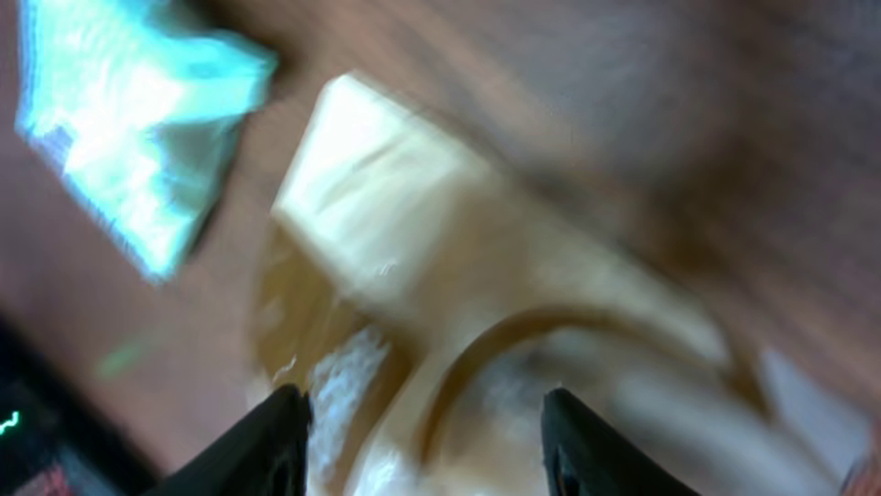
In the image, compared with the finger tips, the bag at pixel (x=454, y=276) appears higher.
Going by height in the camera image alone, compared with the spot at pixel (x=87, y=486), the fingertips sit higher.
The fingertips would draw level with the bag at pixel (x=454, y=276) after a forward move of 1.3 inches.
